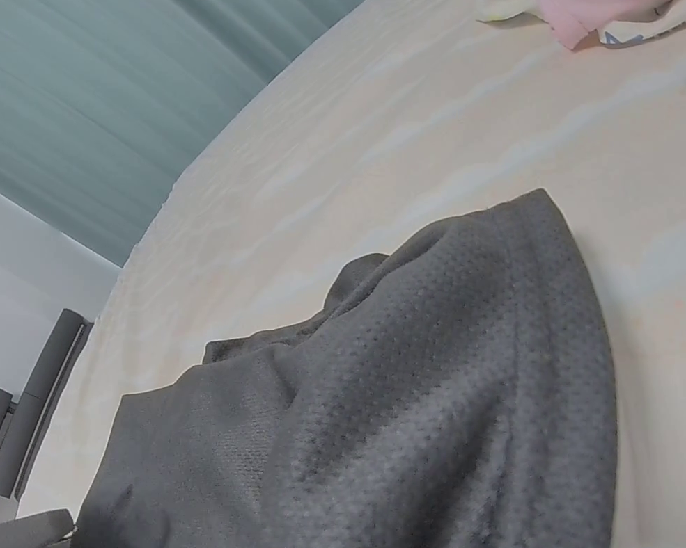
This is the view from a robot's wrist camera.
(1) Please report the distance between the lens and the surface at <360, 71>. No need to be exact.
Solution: The camera is 40 cm from the surface at <360, 71>.
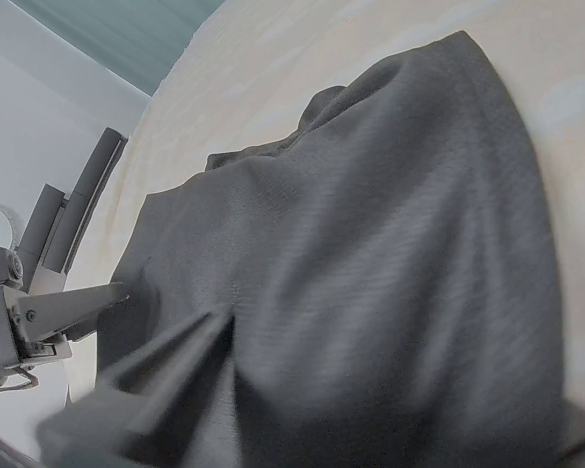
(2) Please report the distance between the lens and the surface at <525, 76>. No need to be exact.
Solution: The camera is 7 cm from the surface at <525, 76>.
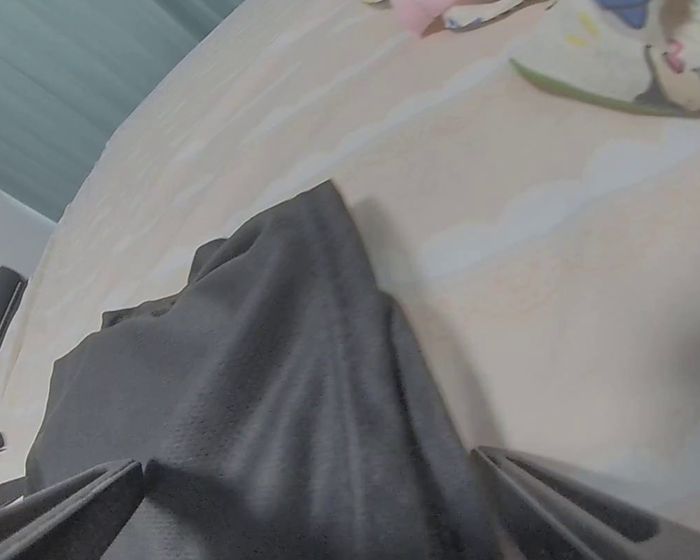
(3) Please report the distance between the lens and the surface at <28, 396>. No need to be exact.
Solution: The camera is 32 cm from the surface at <28, 396>.
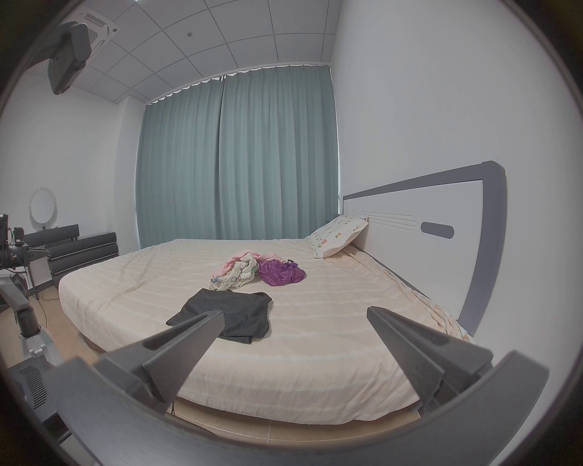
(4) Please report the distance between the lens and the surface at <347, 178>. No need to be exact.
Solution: The camera is 150 cm from the surface at <347, 178>.
